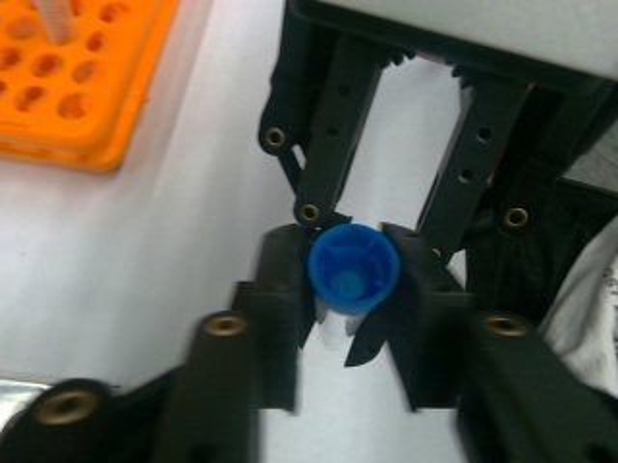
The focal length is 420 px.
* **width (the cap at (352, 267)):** 2 cm
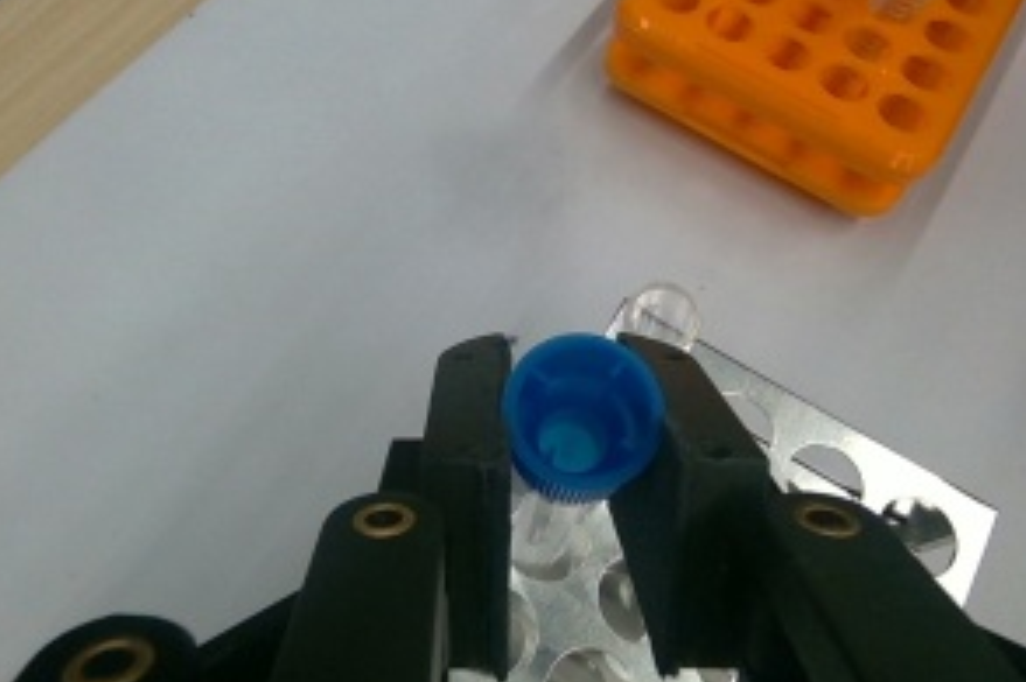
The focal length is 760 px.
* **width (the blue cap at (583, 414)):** 2 cm
